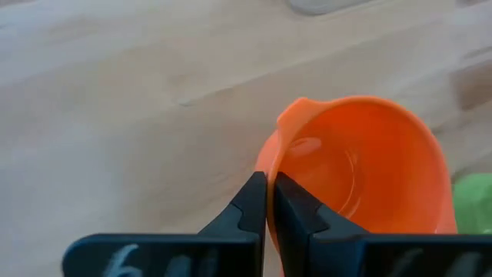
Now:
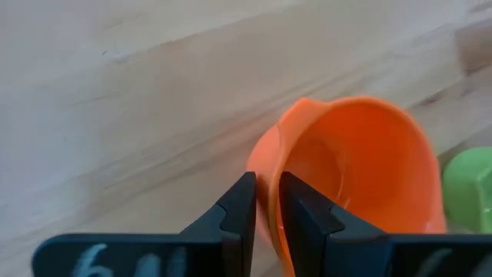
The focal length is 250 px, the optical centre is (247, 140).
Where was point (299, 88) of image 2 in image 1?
hidden
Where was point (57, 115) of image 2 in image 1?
[140, 145]
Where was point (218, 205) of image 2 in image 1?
on the gripper
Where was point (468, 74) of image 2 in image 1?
[465, 109]
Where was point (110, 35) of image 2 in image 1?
[179, 86]
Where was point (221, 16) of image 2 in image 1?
[260, 69]
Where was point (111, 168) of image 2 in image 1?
[176, 187]
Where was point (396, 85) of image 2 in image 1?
hidden
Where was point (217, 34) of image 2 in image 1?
[258, 83]
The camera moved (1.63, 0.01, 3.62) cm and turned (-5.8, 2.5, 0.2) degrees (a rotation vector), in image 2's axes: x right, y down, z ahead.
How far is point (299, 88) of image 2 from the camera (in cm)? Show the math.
In image 1: hidden, so can't triangulate
Depth by eye ≈ 15.4 cm
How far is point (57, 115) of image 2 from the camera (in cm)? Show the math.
In image 1: (140, 145)
Lens distortion: small
With the camera's turn undone = (140, 145) rotated by (5.8, -2.5, -0.2) degrees = (126, 120)
Disparity in x = 126 - 57 = 69 px
Pixels from centre = 126 - 247 = -121 px
Depth = (focal length × move right - pixels from centre × move ahead) / disparity = (250 × 1.63 - (-121) × 3.62) / 69 = (407.5 - (-438.02)) / 69 = 845.52 / 69 = 12.3 cm
